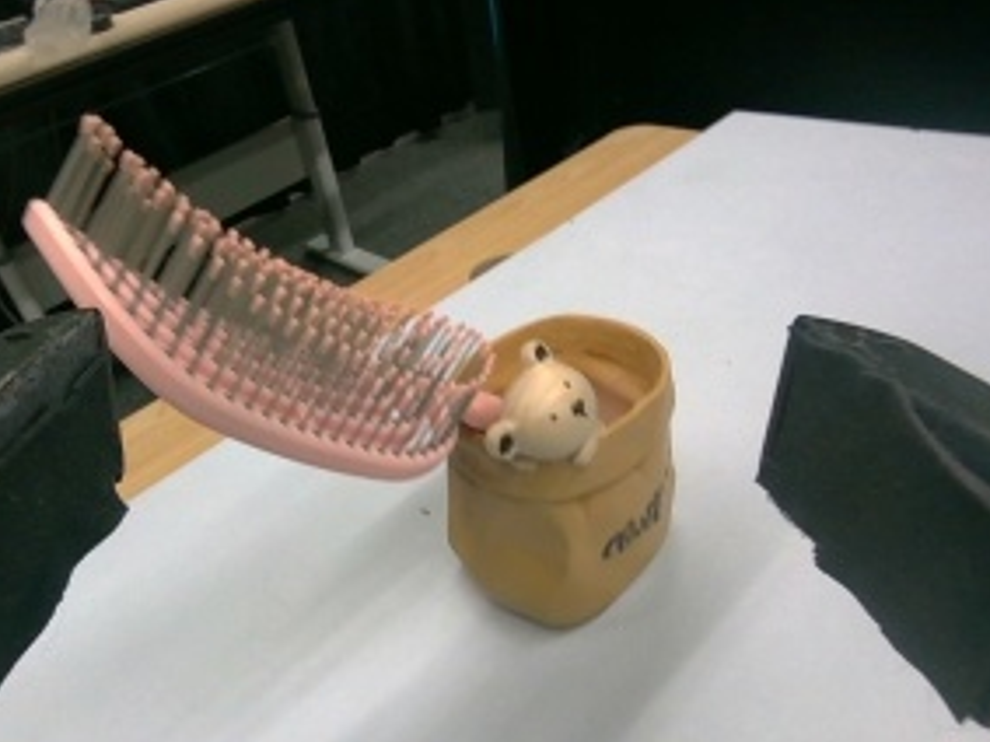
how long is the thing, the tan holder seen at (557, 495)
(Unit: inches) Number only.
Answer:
4.3
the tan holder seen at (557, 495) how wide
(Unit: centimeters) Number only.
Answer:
7.5
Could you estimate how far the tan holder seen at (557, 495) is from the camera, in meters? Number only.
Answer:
0.227
